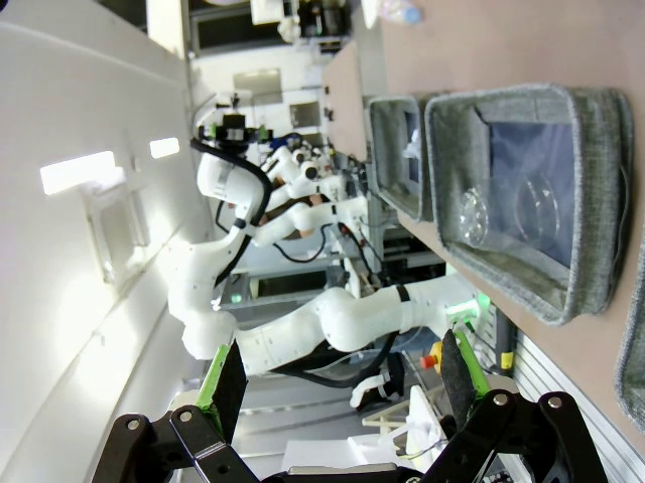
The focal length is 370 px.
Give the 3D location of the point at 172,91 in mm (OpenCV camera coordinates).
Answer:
(-2028, -2137, 4452)

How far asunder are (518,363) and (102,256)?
2671 mm

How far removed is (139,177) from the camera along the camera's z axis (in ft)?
10.773

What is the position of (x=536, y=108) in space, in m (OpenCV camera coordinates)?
(0.242, -0.158, 0.349)

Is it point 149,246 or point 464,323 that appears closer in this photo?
point 464,323

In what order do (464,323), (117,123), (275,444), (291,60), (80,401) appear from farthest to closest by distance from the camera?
1. (291,60)
2. (275,444)
3. (117,123)
4. (80,401)
5. (464,323)

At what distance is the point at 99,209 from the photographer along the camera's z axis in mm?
2456

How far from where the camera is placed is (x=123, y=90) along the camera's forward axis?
2964 mm

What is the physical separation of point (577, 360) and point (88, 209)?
2.805 meters

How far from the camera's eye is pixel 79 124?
7.208ft

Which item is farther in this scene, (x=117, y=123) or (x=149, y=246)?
(x=149, y=246)

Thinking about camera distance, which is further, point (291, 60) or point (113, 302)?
point (291, 60)

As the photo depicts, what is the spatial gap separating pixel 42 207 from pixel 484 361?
7.605 feet

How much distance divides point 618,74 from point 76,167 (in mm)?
2808

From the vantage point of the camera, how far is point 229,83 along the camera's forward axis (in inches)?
213.36

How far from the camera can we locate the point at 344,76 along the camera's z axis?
75.24 inches

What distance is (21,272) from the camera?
4.928ft

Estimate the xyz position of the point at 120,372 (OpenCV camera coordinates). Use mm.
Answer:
(-1489, 921, 2354)

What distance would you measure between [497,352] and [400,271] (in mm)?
1349

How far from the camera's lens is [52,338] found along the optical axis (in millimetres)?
1677

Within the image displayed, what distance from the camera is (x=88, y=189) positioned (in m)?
2.312

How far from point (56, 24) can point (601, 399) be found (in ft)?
10.243

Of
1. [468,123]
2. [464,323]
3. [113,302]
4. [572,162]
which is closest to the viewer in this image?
[572,162]
